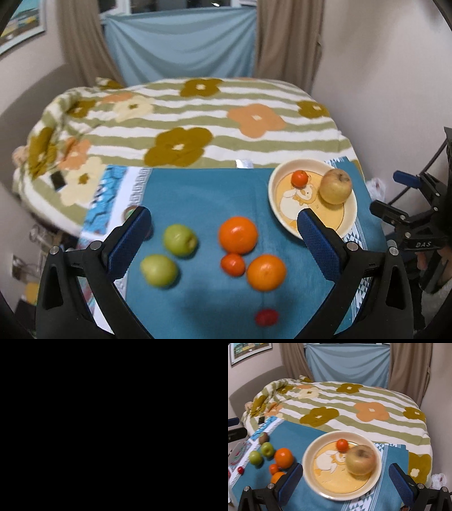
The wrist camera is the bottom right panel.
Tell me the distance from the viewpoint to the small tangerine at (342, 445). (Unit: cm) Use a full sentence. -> The range from the camera to the small tangerine at (342, 445) is 27.8 cm.
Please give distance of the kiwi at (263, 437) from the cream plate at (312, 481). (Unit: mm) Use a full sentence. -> Going straight from the kiwi at (263, 437) to the cream plate at (312, 481) covers 279 mm.
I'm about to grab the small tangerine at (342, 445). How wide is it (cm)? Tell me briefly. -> The small tangerine at (342, 445) is approximately 3.5 cm in width.
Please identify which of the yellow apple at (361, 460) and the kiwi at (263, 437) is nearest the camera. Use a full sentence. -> Checking the yellow apple at (361, 460) against the kiwi at (263, 437), the one with less depth is the yellow apple.
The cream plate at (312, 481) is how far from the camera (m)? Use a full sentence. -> The camera is separated from the cream plate at (312, 481) by 0.213 m.
